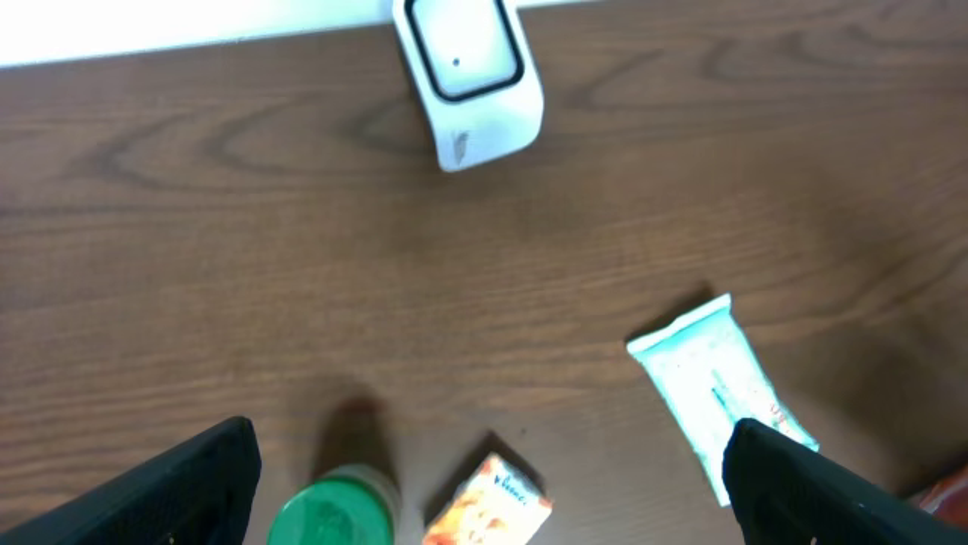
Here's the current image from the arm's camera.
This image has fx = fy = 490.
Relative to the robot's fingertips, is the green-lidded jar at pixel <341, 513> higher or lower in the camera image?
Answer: The green-lidded jar at pixel <341, 513> is lower in the camera image.
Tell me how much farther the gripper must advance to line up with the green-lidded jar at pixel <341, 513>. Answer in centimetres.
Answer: Approx. 10.6 centimetres.
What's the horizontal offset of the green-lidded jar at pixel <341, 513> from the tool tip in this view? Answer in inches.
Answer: Around 3.1 inches to the left.
